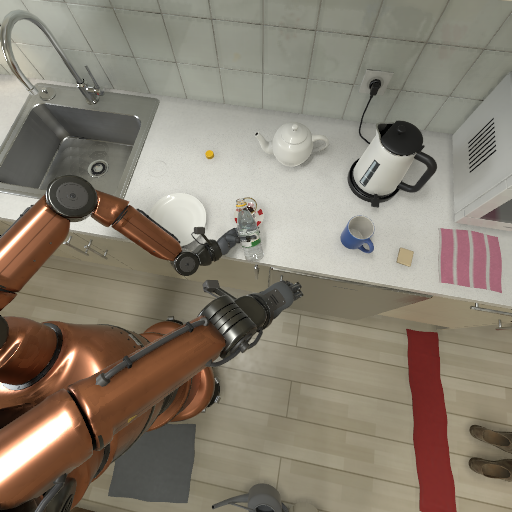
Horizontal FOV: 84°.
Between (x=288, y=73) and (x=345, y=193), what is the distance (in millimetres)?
443

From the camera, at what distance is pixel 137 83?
1110mm

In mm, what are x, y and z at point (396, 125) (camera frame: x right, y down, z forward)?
(398, -370, 809)

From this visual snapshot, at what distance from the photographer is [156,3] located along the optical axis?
32.40 inches

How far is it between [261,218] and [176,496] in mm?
1537

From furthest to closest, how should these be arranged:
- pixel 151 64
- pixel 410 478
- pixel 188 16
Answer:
pixel 410 478
pixel 151 64
pixel 188 16

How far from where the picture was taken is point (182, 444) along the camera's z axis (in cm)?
155.7

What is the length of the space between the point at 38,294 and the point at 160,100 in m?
1.508

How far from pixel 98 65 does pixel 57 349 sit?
101.8 centimetres

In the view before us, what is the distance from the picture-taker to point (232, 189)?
1.007 meters

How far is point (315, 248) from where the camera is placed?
933 millimetres

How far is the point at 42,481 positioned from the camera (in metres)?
0.233

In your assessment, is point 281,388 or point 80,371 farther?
point 281,388

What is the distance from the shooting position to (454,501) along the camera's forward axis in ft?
4.773

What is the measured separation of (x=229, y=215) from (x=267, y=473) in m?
1.406

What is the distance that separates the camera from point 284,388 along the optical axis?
163.7cm

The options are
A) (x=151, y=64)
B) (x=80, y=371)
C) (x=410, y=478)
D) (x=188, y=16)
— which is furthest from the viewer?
(x=410, y=478)

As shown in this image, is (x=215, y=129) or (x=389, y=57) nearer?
(x=389, y=57)

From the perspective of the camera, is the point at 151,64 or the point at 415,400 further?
the point at 415,400

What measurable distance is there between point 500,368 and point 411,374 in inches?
20.36

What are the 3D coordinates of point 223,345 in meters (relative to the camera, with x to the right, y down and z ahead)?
(-0.043, 0.118, 0.376)

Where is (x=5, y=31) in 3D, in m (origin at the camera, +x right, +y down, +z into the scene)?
(-0.678, -0.607, 0.772)

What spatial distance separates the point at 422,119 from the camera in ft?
3.358
